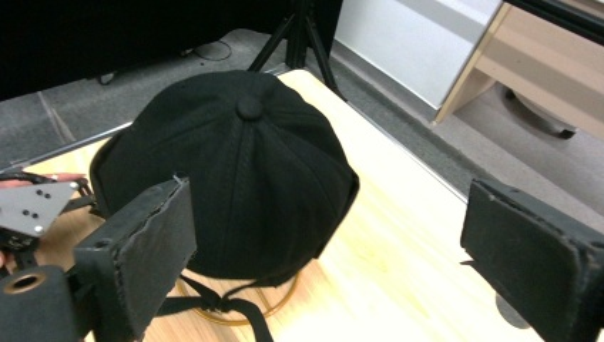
Prompt: Roughly how far is the spot at pixel x=442, y=281 from the spot at pixel x=83, y=26 in the actual scene (inches)? Round it. Return JSON.
Response: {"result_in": 59}

Prompt: Find the cap and give the pixel. Return JSON.
Response: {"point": [235, 171]}

